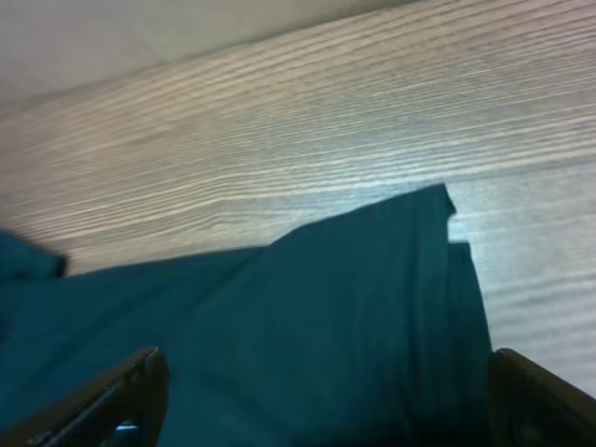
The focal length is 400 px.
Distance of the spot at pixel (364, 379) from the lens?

11.3 inches.

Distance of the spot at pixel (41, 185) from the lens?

16.2 inches.

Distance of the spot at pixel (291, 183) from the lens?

13.3 inches.

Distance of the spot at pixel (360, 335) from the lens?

11.6 inches.

